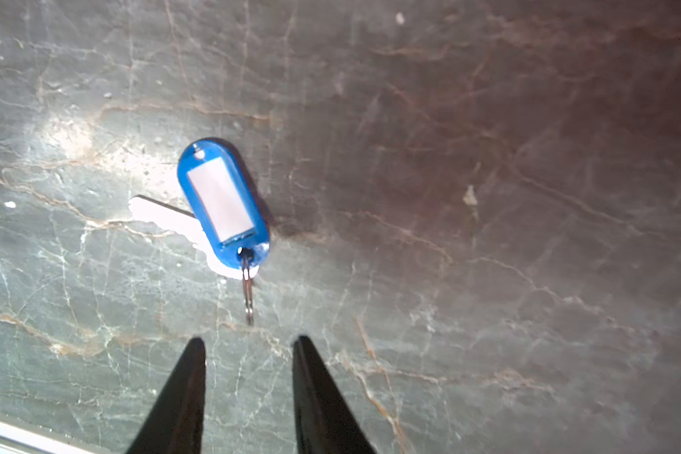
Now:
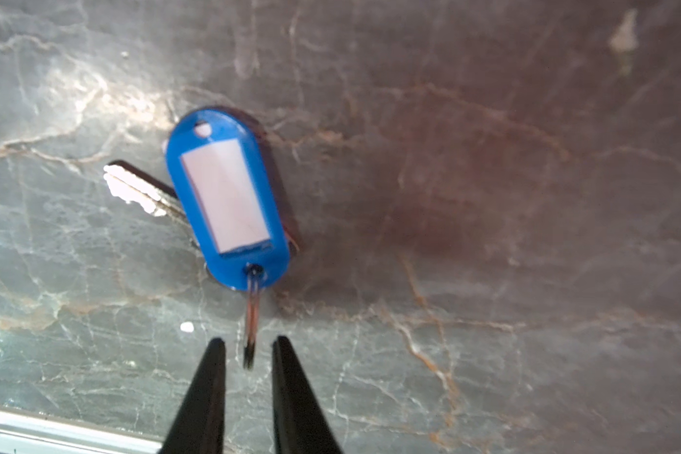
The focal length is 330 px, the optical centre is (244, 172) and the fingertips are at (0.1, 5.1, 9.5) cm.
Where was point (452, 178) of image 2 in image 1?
[385, 267]
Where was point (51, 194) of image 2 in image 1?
[129, 255]
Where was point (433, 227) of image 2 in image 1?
[375, 299]
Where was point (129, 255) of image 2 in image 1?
[171, 301]
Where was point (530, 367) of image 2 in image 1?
[456, 417]
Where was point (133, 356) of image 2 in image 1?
[156, 385]
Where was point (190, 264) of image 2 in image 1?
[212, 312]
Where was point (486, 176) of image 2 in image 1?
[405, 268]
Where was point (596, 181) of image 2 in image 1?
[472, 277]
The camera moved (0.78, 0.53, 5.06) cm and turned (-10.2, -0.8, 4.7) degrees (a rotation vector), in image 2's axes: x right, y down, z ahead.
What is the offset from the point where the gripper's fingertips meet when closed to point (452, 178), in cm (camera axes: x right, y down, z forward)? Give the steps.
Same point in image 1: (385, 267)
Lens distortion: small
Without the rotation = (385, 267) rotated by (10.2, 0.8, -4.7) degrees = (391, 195)
Parallax in x = 391 - 452 = -61 px
Pixels from centre = 391 - 244 = 147 px
Depth = (focal length × move right - pixels from centre × move ahead) / parallax = (330 × 0.78 - 147 × 5.06) / (-61) = (257.4 - 743.82) / (-61) = -486.42 / (-61) = 8.0 cm
Right of the camera = (x - centre x) × depth / focal length = (452 - 244) × 8.0 / 330 = 5.0 cm
Down from the camera = (y - centre y) × depth / focal length = (178 - 172) × 8.0 / 330 = 0.1 cm
Offset = (right, down, depth) - fingertips = (5.0, 0.1, 8.0) - (0.1, 5.1, 9.5) = (4.9, -5.0, -1.5) cm
Between the fingers? no
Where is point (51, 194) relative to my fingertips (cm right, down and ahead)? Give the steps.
Same point in image 1: (129, 255)
Lens distortion: small
Without the rotation = (129, 255) rotated by (10.2, 0.8, -4.7) degrees = (142, 203)
Parallax in x = 142 - 51 = 91 px
Pixels from centre = 142 - 244 = -102 px
Depth = (focal length × move right - pixels from centre × move ahead) / parallax = (330 × 0.78 - (-102) × 5.06) / 91 = (257.4 - (-516.12)) / 91 = 773.52 / 91 = 8.5 cm
Right of the camera = (x - centre x) × depth / focal length = (51 - 244) × 8.5 / 330 = -5.0 cm
Down from the camera = (y - centre y) × depth / focal length = (194 - 172) × 8.5 / 330 = 0.6 cm
Offset = (right, down, depth) - fingertips = (-5.0, 0.6, 8.5) - (0.1, 5.1, 9.5) = (-5.1, -4.5, -1.0) cm
Between the fingers? no
